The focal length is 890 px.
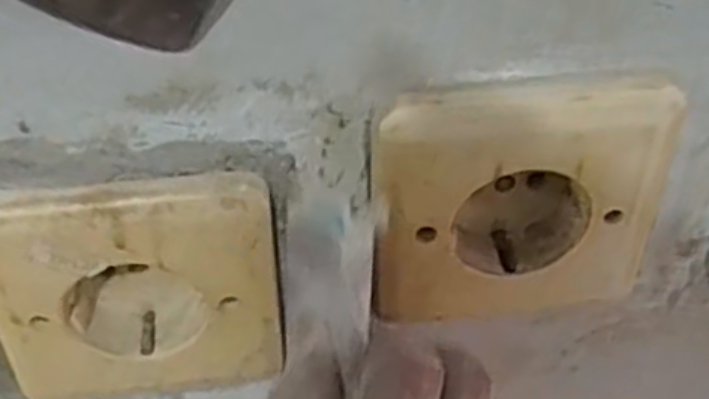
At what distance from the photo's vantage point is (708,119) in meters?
0.242

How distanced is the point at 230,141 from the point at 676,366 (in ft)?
0.617

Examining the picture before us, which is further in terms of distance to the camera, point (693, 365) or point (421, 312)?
point (693, 365)

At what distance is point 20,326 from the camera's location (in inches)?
9.65

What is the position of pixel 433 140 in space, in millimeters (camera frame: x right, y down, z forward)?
(20, -15, 222)

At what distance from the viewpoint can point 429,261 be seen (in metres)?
0.249

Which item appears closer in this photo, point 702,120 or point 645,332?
point 702,120

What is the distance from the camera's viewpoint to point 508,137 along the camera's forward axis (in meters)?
0.224

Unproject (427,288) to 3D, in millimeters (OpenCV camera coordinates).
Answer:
(21, 26, 255)

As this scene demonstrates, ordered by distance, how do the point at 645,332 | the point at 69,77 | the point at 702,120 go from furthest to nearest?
1. the point at 645,332
2. the point at 702,120
3. the point at 69,77

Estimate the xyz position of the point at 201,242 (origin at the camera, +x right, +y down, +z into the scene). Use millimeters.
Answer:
(-40, 11, 232)

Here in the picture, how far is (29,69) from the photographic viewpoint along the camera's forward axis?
0.671 ft

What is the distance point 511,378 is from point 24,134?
0.593 ft

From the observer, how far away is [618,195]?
0.788 feet

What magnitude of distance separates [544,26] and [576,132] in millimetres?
28

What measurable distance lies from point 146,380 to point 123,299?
27 millimetres

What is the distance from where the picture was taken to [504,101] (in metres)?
0.220

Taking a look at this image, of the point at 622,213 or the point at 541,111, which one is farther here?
the point at 622,213

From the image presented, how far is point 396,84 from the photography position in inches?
8.69

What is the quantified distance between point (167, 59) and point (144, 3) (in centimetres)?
1.8

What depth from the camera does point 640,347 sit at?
0.308 meters

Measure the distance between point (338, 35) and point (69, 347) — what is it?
0.393 feet

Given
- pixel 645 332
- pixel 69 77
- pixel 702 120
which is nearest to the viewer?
pixel 69 77
